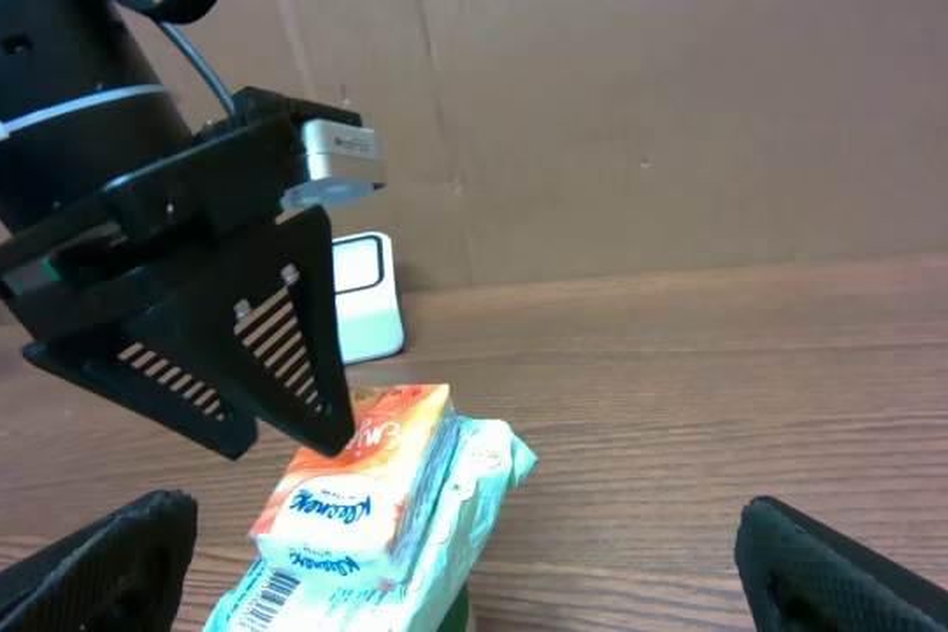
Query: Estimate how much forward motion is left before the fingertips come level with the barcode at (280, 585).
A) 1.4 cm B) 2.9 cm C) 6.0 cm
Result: C)
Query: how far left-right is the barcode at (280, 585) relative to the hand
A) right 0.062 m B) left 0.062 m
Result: B)
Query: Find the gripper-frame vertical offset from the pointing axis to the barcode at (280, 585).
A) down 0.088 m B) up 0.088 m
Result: A)
